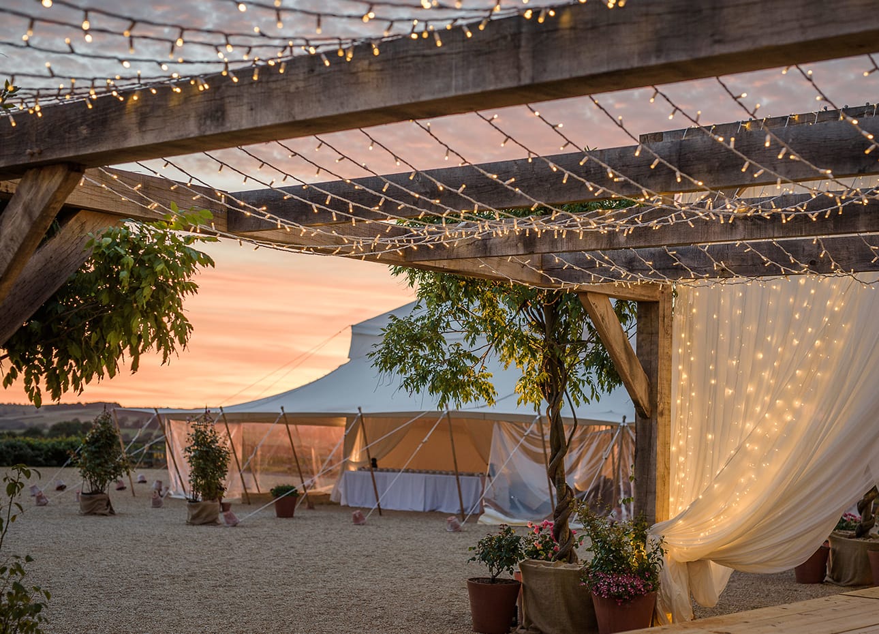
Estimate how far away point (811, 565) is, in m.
6.914
